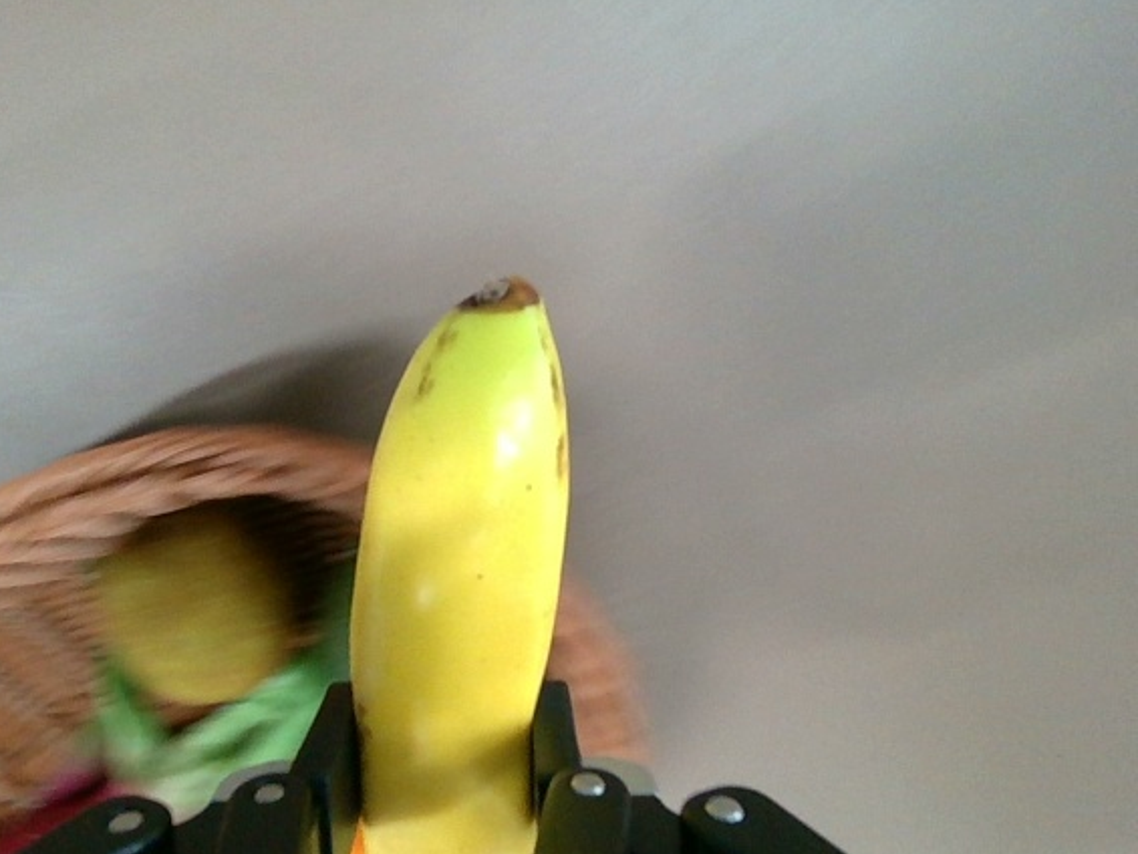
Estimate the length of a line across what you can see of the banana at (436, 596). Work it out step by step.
Real span ~ 3.5 cm
Opposite edges: (354, 588), (554, 608)
Span in pixels = sqrt((554 - 354)**2 + (608 - 588)**2) = 201 px
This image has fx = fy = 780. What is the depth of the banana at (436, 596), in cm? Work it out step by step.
Distance = focal length * real span / span in pixels = 780 * 3.5 / 201 = 13.6 cm
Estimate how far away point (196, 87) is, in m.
0.24
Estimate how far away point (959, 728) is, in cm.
32.9
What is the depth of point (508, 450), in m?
0.12
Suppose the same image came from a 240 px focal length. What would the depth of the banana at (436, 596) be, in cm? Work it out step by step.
Distance = focal length * real span / span in pixels = 240 * 3.5 / 201 = 4.2 cm
